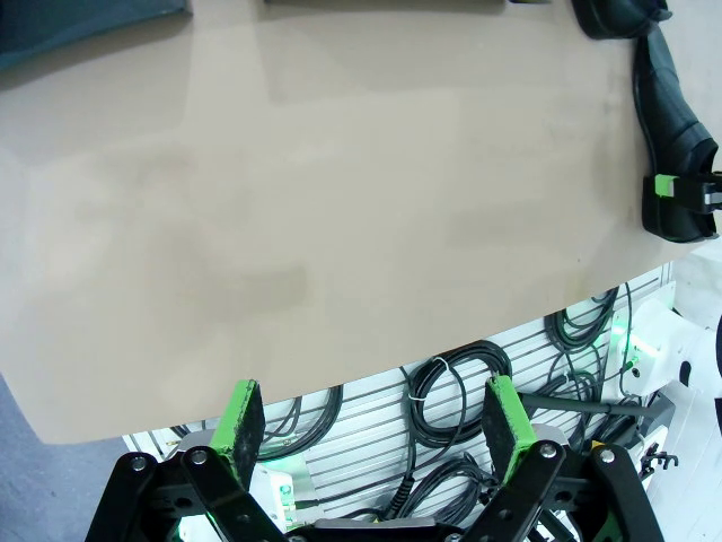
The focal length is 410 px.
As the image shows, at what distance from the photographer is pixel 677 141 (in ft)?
1.118

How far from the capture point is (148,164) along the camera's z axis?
0.264 meters

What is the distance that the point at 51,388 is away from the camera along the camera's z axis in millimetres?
281

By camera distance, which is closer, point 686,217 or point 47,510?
point 686,217

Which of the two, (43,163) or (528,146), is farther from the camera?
(528,146)

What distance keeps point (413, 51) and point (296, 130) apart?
0.118 m

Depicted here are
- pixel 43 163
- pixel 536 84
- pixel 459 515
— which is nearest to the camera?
pixel 43 163

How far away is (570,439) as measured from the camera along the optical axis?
0.729 m

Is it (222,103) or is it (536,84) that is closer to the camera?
(222,103)

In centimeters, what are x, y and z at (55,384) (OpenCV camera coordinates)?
(-27.1, 9.7, 28.1)

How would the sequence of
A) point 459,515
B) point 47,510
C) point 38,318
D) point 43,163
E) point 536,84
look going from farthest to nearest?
point 47,510
point 459,515
point 536,84
point 38,318
point 43,163

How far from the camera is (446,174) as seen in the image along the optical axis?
1.098 feet

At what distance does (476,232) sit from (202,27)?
288mm

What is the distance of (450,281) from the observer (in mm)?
365

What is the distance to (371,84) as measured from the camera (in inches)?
11.63

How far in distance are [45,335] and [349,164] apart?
295 millimetres

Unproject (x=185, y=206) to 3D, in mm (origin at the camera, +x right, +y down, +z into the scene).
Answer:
(-130, -52, 281)

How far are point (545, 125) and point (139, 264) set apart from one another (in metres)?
0.382

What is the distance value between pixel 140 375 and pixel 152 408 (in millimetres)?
34

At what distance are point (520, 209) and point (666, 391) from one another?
2.257 metres

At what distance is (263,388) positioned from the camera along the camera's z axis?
0.340 meters

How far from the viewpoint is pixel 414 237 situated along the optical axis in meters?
0.342

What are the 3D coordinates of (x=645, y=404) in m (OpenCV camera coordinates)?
(0.734, 0.332, 0.828)
